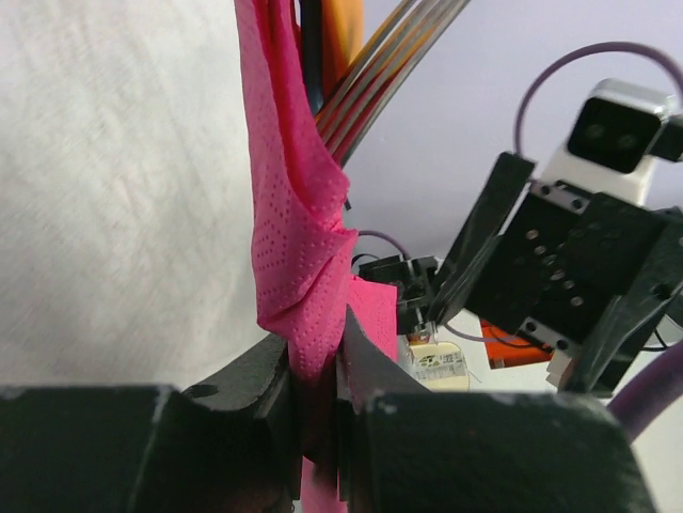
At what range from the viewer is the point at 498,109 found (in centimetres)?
63.3

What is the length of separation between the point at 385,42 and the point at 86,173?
0.213m

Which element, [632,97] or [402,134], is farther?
[402,134]

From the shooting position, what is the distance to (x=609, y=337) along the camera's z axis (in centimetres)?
19.1

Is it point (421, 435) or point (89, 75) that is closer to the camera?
point (421, 435)

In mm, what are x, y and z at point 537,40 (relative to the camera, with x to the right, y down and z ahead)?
(271, -302, 568)

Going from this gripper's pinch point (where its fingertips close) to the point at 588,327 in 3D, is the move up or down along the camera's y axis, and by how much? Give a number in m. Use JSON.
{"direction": "down", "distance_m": 0.021}

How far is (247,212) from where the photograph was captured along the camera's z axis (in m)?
0.404

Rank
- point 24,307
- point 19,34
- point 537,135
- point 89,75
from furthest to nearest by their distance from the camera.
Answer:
point 537,135 > point 89,75 > point 19,34 > point 24,307

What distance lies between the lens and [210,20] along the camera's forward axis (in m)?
0.429

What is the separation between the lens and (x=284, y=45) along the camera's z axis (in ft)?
0.237

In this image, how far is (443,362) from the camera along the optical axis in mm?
990

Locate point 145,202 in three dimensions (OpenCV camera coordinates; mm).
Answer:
(-128, -39, 276)

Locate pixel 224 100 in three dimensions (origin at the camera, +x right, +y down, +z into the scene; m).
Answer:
(-0.114, -0.159, 0.416)

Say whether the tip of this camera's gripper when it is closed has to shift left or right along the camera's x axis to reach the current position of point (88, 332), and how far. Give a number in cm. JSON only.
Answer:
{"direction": "left", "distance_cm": 12.4}

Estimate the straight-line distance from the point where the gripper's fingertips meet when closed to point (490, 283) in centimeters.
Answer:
15.2

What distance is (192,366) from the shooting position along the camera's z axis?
0.281 meters

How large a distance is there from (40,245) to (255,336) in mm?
195

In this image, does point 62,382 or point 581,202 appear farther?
point 581,202

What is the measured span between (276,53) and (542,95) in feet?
2.171

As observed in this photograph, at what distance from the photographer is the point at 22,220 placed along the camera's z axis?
7.65 inches

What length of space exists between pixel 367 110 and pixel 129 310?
208 mm

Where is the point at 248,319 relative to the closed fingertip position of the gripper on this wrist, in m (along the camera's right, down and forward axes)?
(-0.073, 0.032, 0.212)

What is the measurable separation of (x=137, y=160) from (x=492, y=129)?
1.798 ft

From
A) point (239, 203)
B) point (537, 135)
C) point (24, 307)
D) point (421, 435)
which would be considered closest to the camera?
point (421, 435)

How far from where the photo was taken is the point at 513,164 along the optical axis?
0.804ft

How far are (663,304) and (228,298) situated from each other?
285mm
